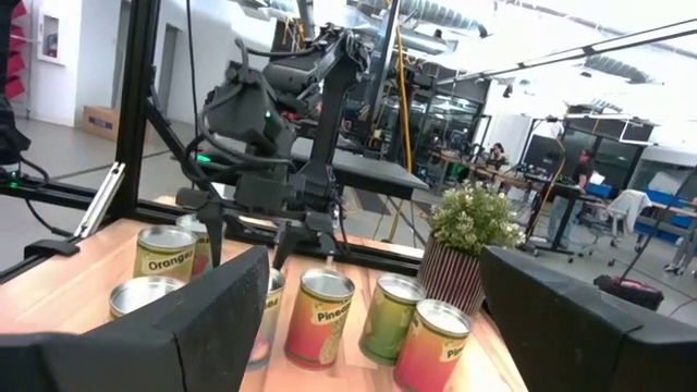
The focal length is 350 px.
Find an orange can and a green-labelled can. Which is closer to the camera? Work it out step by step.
Orange can: pixel (325, 293), depth ≈ 39.6 cm
Green-labelled can: pixel (398, 294), depth ≈ 43.8 cm
Comparison: 39.6 < 43.8
Answer: orange can
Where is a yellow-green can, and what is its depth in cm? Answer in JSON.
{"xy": [166, 248], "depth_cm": 41.0}
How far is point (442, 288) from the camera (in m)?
0.637
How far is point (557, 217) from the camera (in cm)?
453.3
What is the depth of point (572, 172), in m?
4.546
